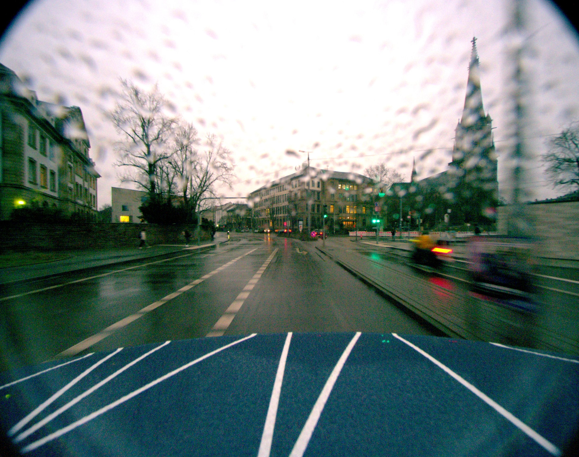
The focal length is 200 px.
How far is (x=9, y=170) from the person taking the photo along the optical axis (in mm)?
21096

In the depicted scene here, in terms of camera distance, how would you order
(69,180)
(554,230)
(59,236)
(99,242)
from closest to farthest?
1. (554,230)
2. (59,236)
3. (99,242)
4. (69,180)

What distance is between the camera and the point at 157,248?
19.0m

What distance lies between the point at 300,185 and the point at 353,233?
28.1 m

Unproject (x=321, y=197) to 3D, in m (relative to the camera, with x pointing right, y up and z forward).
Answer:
(10.93, 11.95, 72.29)

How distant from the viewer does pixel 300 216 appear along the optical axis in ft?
227

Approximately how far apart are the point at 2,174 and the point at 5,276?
24359mm

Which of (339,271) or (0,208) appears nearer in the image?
(339,271)

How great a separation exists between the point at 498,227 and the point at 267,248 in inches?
612

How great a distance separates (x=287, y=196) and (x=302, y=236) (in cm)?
4695

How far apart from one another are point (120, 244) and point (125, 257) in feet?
26.5

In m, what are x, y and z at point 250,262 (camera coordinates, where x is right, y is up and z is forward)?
(-2.10, -1.65, 10.63)

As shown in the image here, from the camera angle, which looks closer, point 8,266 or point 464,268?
point 464,268

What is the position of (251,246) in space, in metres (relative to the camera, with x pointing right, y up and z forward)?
(-4.03, -1.62, 20.73)

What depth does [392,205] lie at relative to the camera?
54.6 meters

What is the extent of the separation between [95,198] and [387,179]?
249 feet

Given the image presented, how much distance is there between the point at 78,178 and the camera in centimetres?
3627

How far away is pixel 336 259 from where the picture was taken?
33.9ft

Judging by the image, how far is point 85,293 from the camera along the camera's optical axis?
603 centimetres

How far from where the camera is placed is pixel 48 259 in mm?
11251

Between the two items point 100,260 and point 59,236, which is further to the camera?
point 59,236

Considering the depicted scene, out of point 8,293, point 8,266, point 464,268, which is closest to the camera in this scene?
point 464,268

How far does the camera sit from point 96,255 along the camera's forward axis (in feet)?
44.9
